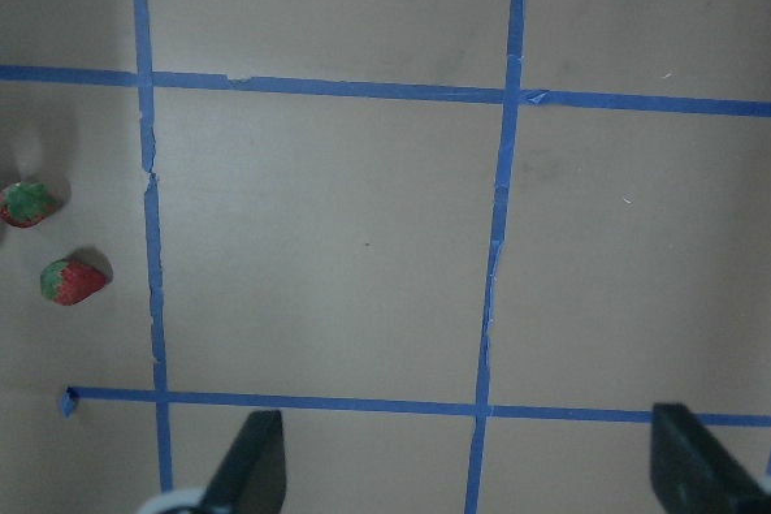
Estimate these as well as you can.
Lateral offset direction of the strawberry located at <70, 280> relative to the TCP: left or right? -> left
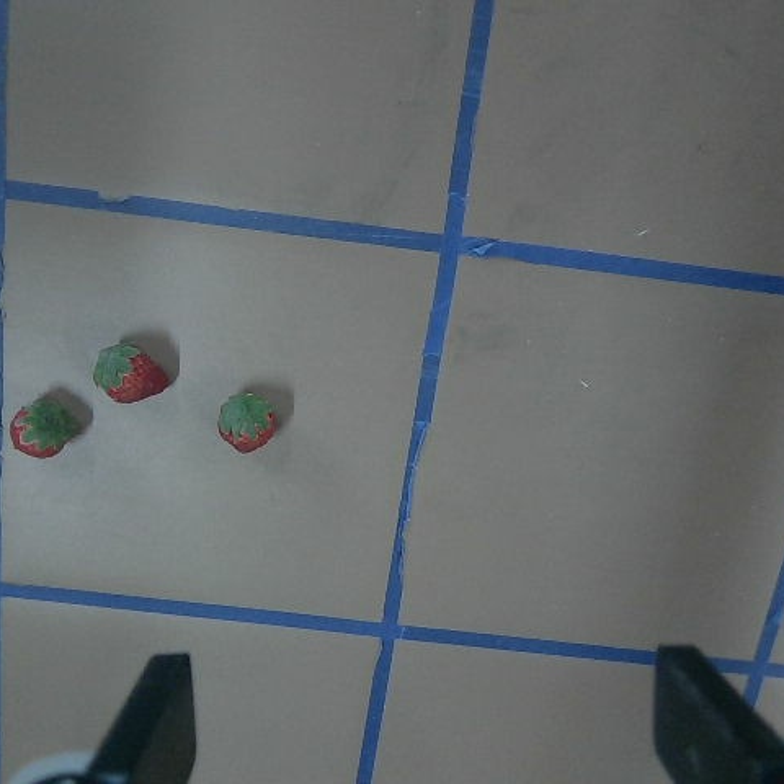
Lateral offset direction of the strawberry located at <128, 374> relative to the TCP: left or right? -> left
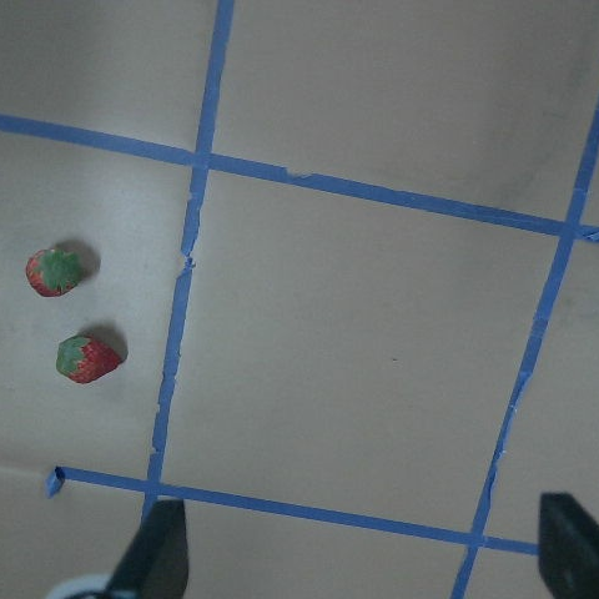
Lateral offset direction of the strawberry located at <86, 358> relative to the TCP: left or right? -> left
